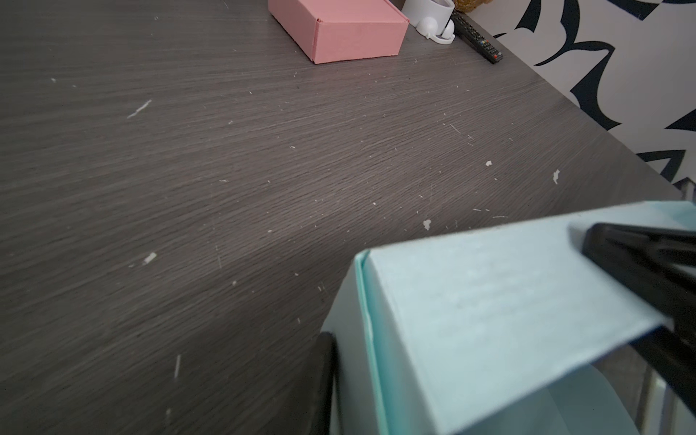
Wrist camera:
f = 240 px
Prompt: How far into the scene is the box wall near column 470, row 320, counting from the camera in centimetres?
Response: 6.4 centimetres

Prompt: How much distance lies between the box wall near column 470, row 320 and point column 83, row 299, point to point in centimetres?
Response: 17.1 centimetres

Prompt: Point column 326, row 243 from point column 555, row 280, distance in centimetres?
Response: 12.8 centimetres

Prompt: Between point column 305, row 35 and point column 383, row 48, which is at greater depth?
Response: Point column 383, row 48

Prompt: Camera distance of point column 250, row 419 in centimetres?
Response: 11.4 centimetres

Prompt: Point column 555, row 280 and point column 83, row 299: which is further from the camera?
Response: Point column 83, row 299

Prompt: In three-dimensional space, how far apart are point column 119, row 22 and point column 250, row 419 in centimetres?
Response: 32.0 centimetres

Prompt: What is the Euclidean distance between point column 383, row 48 and point column 305, row 35 in centimetres?
Response: 11.5 centimetres

